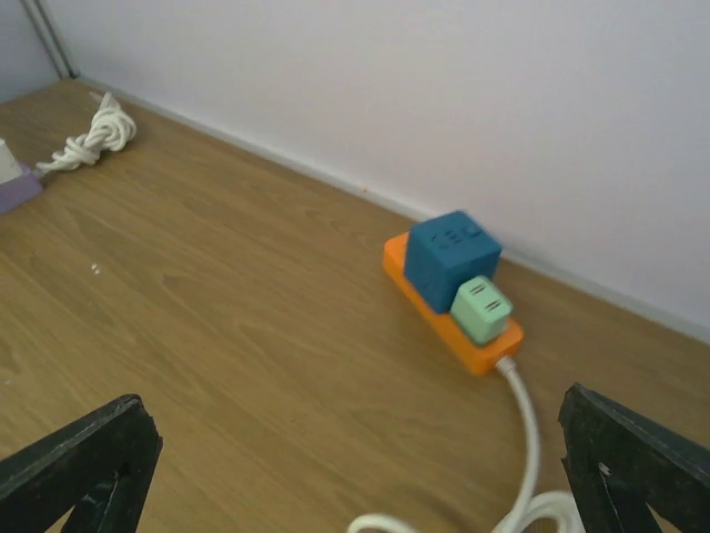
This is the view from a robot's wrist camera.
Which side of the cube at pixel [449, 249], left or right, should a spoon go if it must sit between the cube at pixel [449, 249] and the white plug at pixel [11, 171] in the picture?
=> left
With a depth crop keeping only points farther than some threshold, which of the cube at pixel [449, 249] or the white plug could be kept while the other is removed?
=> the white plug
If I tell someone standing where the camera is to look right of the cube at pixel [449, 249] to find the white plug, is that correct advice?
=> no
